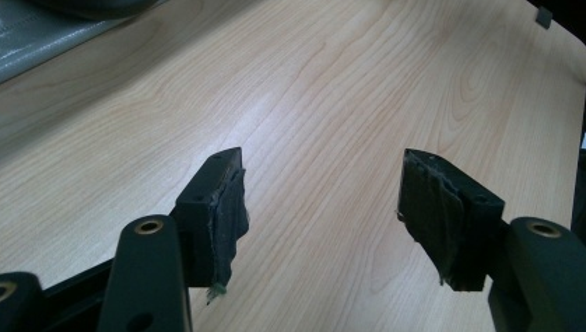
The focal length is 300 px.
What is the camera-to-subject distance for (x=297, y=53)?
242 millimetres

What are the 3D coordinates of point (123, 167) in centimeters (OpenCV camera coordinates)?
(-9.3, 0.1, 16.5)

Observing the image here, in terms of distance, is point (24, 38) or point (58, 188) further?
point (24, 38)

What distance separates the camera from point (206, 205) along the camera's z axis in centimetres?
7.0

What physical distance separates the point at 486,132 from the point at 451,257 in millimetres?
241

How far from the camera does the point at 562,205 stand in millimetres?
261

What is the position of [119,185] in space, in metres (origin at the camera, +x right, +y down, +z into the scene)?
(-0.092, 0.010, 0.160)

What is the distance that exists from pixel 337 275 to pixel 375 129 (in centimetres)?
11.3

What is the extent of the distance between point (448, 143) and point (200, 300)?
0.218m

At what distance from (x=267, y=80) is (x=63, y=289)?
0.607 feet

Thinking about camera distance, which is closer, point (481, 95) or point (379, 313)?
point (379, 313)

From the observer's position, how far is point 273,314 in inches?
6.13

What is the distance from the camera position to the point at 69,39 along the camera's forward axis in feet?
0.595

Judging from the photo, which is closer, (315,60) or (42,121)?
(42,121)

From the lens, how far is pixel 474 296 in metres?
0.196

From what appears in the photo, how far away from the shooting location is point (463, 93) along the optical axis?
286mm

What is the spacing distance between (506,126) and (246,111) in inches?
9.67

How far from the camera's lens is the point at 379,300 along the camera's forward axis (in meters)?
0.175

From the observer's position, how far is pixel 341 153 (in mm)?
213

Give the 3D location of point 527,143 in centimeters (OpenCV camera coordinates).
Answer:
(22.0, -2.1, 28.3)

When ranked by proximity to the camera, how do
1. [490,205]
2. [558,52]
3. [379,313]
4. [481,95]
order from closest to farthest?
[490,205]
[379,313]
[481,95]
[558,52]

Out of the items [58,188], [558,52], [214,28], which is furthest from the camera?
[558,52]

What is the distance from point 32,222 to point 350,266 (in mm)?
164
